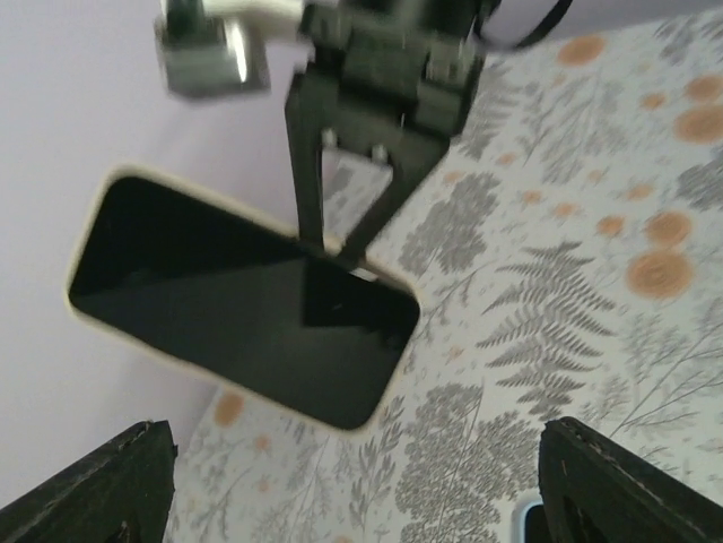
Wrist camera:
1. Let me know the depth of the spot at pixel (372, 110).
~0.185 m
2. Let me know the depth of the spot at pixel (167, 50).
~0.191 m
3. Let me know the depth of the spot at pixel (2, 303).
~0.373 m
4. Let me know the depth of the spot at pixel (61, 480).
~0.067 m
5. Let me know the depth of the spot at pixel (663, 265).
~0.360 m
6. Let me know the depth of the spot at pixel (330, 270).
~0.214 m
